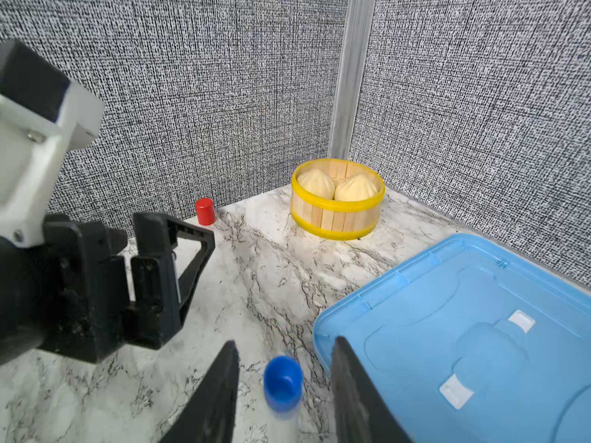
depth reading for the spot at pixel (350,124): 63.8 centimeters
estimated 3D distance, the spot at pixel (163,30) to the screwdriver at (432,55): not in view
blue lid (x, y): (474,345)
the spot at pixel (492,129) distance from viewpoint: 43.7 centimeters
